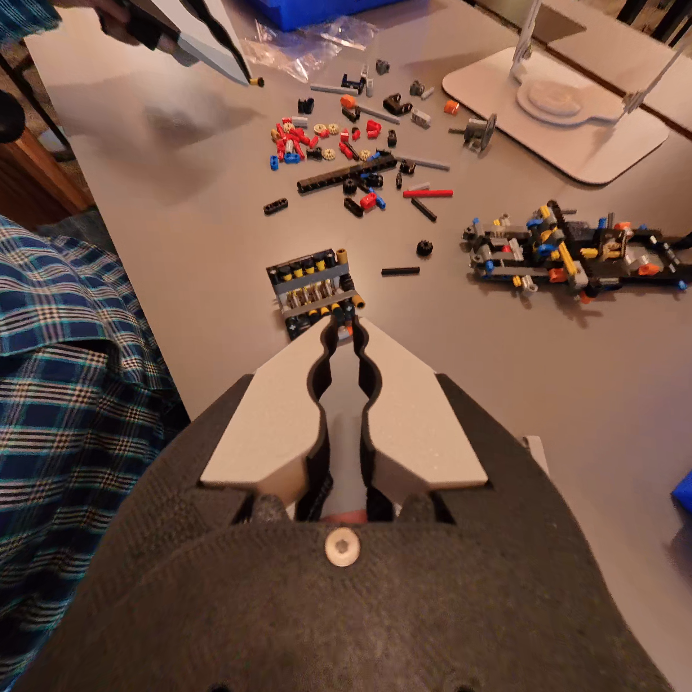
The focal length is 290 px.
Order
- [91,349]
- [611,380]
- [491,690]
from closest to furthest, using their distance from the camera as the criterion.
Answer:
1. [491,690]
2. [91,349]
3. [611,380]

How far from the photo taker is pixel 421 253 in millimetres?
244

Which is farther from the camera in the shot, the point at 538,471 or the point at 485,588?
the point at 538,471

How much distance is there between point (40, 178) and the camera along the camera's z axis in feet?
1.84

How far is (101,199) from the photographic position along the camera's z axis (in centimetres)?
25.6

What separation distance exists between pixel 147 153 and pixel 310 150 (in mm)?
158

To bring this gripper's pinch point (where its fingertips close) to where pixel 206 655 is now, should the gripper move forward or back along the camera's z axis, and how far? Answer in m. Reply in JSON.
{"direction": "back", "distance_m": 0.114}

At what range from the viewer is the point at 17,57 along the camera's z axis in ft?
4.95

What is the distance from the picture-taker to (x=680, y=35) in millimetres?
1564

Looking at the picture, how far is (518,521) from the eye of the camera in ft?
0.19

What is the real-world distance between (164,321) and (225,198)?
129mm

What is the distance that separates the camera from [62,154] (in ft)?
4.23

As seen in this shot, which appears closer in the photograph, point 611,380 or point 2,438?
point 2,438

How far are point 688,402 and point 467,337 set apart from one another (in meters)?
0.16

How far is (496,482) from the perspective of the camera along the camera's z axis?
6.4 centimetres

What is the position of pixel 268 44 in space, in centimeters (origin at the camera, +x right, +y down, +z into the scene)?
(-9.7, -37.9, 36.4)

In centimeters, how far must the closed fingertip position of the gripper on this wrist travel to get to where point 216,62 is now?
30.5

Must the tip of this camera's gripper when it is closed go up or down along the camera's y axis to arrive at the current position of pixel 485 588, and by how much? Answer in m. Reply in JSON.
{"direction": "down", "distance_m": 0.052}

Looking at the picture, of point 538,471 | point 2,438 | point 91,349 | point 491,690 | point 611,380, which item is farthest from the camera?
point 611,380

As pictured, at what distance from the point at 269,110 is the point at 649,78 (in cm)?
49.2

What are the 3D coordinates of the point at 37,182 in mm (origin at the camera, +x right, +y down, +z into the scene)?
(-597, -316, 563)

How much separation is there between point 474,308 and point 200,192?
0.26 m

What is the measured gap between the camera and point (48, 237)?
0.948ft

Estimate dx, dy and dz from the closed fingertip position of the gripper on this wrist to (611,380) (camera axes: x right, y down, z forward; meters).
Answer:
(0.189, 0.040, 0.055)

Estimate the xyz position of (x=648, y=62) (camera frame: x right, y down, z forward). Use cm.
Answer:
(41.2, -38.6, 39.6)

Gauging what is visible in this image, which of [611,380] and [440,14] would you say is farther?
[440,14]

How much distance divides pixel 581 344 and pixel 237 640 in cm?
26.6
